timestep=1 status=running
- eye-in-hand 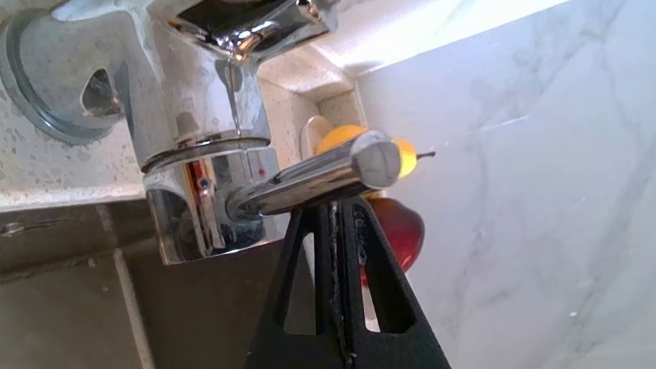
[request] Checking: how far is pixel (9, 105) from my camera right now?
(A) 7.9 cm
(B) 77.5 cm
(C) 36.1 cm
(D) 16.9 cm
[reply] (D)
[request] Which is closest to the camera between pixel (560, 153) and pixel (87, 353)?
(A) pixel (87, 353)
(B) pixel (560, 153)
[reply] (A)
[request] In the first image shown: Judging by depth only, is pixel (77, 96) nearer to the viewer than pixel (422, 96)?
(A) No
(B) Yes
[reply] (B)
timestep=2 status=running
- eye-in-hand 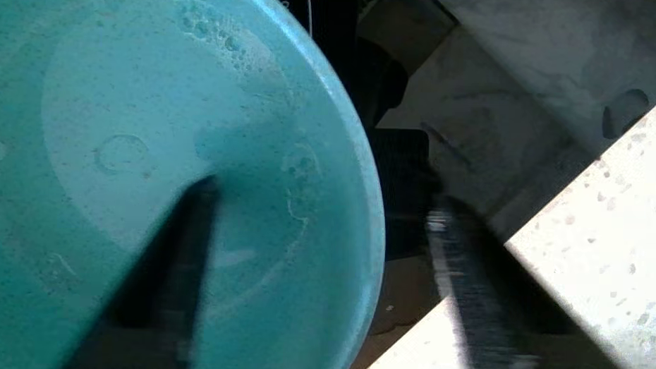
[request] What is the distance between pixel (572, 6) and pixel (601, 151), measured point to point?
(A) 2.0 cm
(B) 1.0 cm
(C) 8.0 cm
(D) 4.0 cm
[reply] (D)
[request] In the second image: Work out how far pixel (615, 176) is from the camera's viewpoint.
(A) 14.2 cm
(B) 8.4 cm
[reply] (A)
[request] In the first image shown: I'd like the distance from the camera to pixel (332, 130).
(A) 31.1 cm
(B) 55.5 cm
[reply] (B)
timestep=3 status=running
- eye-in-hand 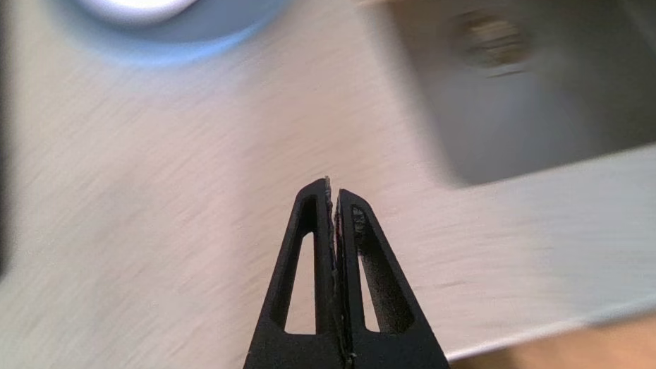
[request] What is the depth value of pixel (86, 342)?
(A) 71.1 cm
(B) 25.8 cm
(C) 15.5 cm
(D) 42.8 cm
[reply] (B)
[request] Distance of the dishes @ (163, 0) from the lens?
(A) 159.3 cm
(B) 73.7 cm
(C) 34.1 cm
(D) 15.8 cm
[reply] (C)
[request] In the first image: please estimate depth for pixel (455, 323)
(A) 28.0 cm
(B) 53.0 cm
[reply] (B)
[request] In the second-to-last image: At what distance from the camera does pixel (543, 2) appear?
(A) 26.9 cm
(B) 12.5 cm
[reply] (B)
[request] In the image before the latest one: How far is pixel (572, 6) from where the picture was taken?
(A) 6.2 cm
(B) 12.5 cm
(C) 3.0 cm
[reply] (B)
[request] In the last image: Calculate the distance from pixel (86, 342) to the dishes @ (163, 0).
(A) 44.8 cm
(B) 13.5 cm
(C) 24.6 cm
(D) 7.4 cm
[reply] (C)
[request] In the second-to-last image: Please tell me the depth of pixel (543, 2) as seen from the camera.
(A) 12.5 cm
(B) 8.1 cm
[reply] (A)
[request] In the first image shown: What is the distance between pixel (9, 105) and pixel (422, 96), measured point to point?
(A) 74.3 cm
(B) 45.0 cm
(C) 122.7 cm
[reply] (B)
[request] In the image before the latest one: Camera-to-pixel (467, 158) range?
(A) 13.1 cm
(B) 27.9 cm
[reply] (A)
